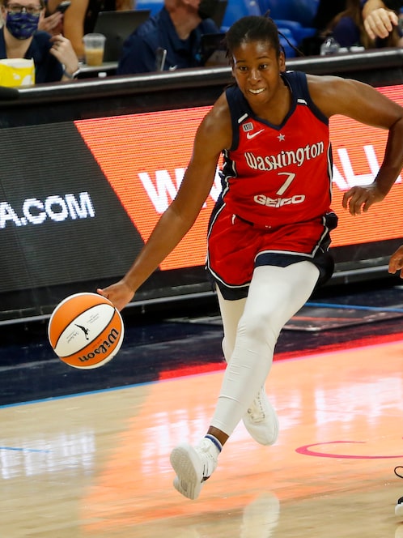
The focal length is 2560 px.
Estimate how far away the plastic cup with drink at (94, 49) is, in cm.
1927.7
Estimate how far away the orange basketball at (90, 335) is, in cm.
959.3
